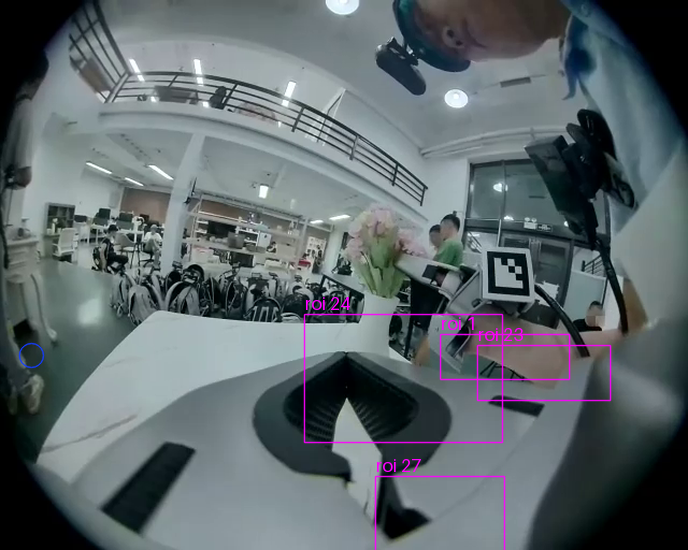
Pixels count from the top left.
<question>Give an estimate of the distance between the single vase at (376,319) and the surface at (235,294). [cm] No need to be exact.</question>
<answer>~182cm</answer>
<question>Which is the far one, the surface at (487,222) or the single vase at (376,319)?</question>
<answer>the surface at (487,222)</answer>
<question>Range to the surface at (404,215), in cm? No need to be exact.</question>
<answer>~374cm</answer>
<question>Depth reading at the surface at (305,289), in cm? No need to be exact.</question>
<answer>~226cm</answer>
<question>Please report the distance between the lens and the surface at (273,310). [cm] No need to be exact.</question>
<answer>~147cm</answer>
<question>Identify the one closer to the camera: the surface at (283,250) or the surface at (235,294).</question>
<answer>the surface at (235,294)</answer>
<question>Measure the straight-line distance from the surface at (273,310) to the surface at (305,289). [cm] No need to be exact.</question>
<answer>~82cm</answer>
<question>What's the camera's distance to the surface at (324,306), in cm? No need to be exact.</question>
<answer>~253cm</answer>
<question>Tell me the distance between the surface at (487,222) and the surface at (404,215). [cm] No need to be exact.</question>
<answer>~203cm</answer>
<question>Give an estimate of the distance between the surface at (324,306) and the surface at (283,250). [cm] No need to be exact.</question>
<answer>~116cm</answer>
